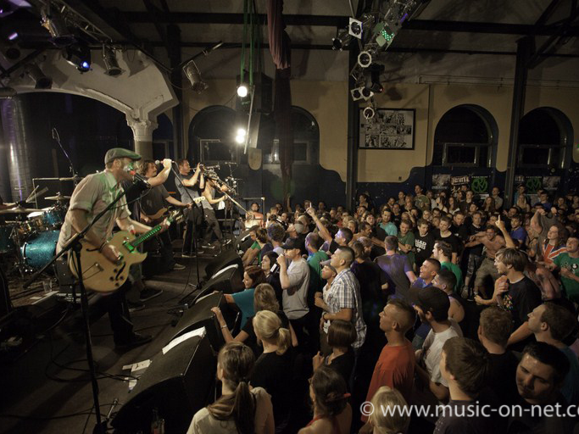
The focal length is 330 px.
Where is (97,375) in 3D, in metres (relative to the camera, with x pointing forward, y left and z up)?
(3.34, 1.89, -1.58)

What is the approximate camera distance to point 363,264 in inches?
141

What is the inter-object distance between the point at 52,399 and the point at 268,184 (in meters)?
7.98

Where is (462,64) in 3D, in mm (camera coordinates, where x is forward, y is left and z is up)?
(10043, -5434, 4772)

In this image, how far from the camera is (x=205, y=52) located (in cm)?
789

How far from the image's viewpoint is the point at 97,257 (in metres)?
3.45

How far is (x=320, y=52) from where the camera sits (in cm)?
988

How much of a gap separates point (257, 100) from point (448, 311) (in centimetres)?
603

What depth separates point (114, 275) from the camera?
3.59 metres

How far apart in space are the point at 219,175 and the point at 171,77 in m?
3.03

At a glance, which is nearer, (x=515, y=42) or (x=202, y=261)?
(x=202, y=261)

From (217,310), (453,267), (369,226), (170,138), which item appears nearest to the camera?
(217,310)

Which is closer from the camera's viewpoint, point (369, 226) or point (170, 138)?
point (369, 226)

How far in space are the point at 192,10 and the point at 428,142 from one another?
7.89m

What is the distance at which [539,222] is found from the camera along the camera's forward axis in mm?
4885

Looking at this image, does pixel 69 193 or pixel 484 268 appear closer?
pixel 484 268

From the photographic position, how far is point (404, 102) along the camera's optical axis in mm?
10200

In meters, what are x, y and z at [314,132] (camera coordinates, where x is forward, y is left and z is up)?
(10.43, -0.83, 2.69)

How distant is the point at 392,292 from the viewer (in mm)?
3998

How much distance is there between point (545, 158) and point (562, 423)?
12.5 meters

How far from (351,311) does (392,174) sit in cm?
846

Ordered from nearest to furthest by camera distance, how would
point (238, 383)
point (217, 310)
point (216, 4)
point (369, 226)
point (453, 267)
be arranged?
point (238, 383) → point (217, 310) → point (453, 267) → point (369, 226) → point (216, 4)

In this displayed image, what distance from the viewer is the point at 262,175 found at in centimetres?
1034
